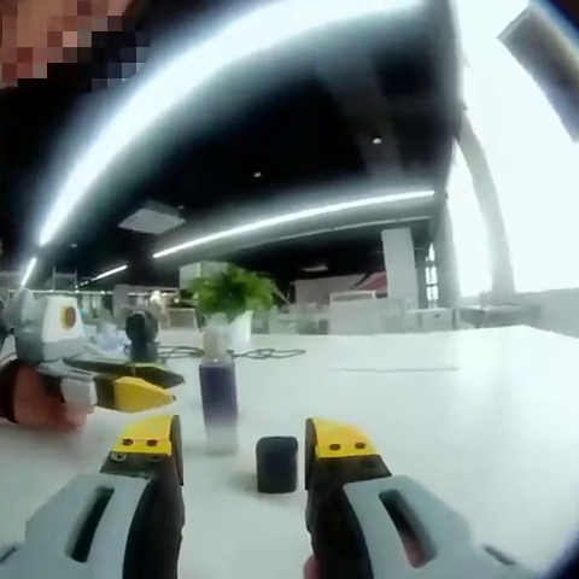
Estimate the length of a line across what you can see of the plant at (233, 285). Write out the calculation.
Actual size ≈ 17.4 cm
Endpoints: (228, 269), (243, 312)
Size in the image = sqrt((243 - 228)^2 + (312 - 269)^2) = 46 px
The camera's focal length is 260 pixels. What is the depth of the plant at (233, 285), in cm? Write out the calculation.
Distance from the camera = focal length * actual size / size in the image = 260 * 17.4 / 46 = 98.3 cm
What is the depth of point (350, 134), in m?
2.251
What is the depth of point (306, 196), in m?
3.655
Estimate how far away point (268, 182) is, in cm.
329.6
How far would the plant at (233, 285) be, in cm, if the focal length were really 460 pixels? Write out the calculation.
Distance from the camera = focal length * actual size / size in the image = 460 * 17.4 / 46 = 174.0 cm
